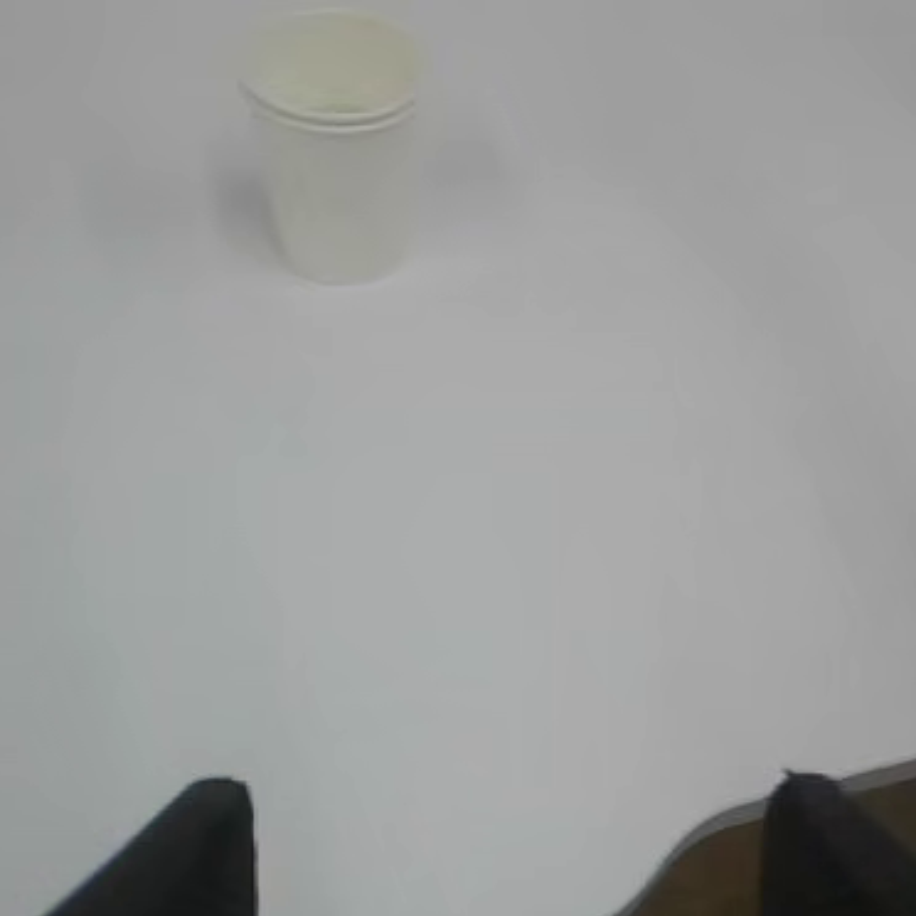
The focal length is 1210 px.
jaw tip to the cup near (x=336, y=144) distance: 15.1 inches
